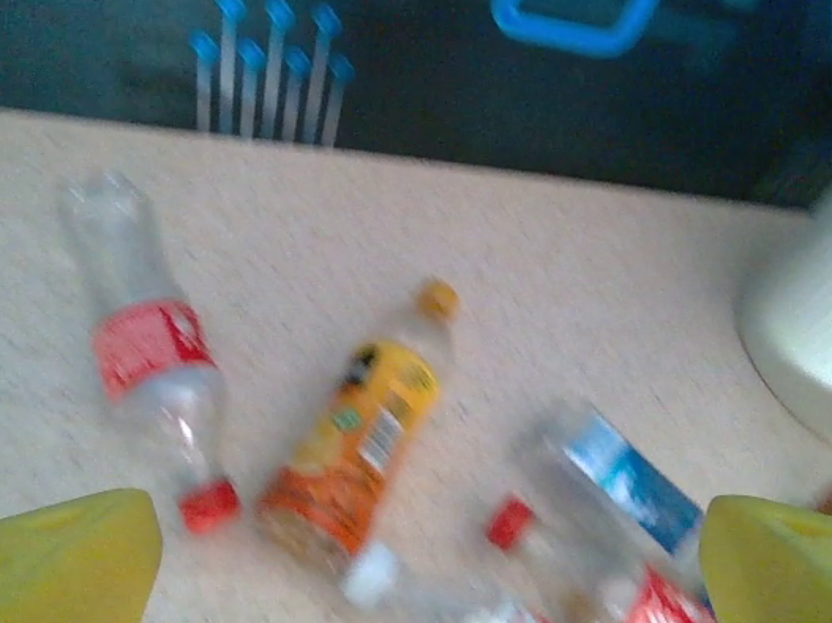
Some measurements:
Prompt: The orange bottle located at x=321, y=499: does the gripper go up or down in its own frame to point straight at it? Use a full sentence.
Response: In gripper coordinates, the vertical direction toward the orange bottle located at x=321, y=499 is down.

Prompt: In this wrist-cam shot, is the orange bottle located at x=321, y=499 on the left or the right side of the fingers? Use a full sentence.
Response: With the gripper as reference, the orange bottle located at x=321, y=499 sits to the left.

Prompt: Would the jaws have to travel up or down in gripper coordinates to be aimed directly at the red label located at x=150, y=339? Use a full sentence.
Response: In the gripper's frame, pointing straight at the red label located at x=150, y=339 requires the gripper to move down.

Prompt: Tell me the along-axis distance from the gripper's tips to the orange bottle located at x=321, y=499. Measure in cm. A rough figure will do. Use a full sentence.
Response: Depth-wise, along the approach, the orange bottle located at x=321, y=499 lies in front of the fingers by 17 cm.

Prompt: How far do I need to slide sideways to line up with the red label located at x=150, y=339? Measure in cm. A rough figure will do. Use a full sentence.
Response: The left/right displacement of the red label located at x=150, y=339 relative to the tool tip is 16 cm to the left.

